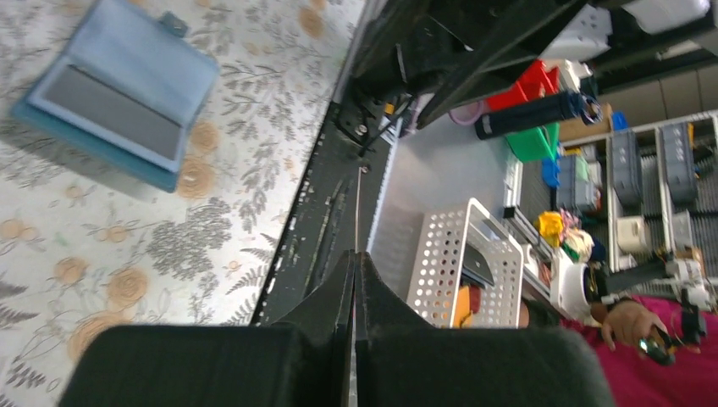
**Question:** What is the depth value of point <448, 153>? (Unit: metres)
**Answer:** About 0.66 m

**Question:** How far do you reckon point <589, 245> is from point <448, 153>? (Unit: metres)
**Answer:** About 2.66 m

**Question:** I'm trying to tell which is farther from the camera, point <124, 305> or point <589, 245>.
**Answer:** Point <589, 245>

**Question:** Where along the depth axis is point <699, 118>, counting from the camera? (Unit: metres)
**Answer:** About 2.94 m

**Question:** does the camera sit more than 0.18 m from point <106, 193>
**Answer:** Yes

**Question:** For this image, determine the depth of point <654, 247>. (Unit: metres)
**Answer:** About 2.84 m

